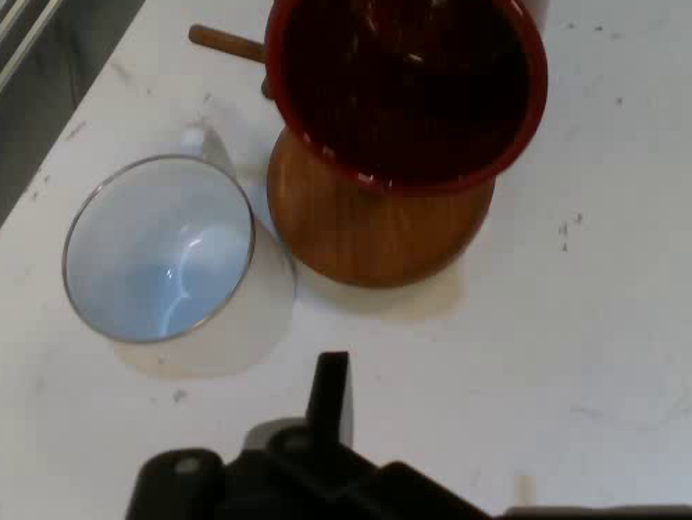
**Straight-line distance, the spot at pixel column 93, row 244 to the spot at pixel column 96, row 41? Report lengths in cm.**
47.6

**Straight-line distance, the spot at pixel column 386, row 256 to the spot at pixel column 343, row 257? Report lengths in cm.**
2.7

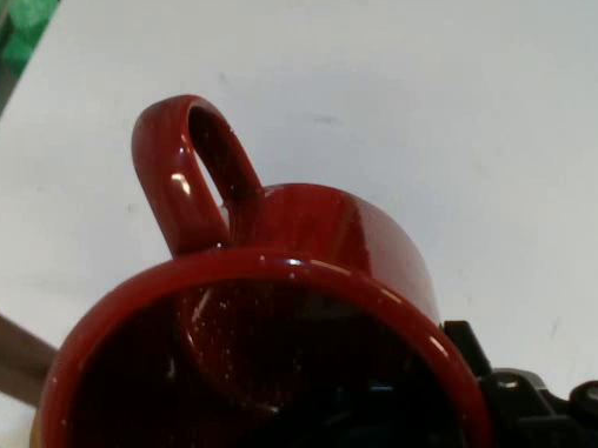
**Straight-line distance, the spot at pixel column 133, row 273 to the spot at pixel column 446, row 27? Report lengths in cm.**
32.0

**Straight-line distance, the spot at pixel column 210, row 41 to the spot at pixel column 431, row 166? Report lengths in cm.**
24.0

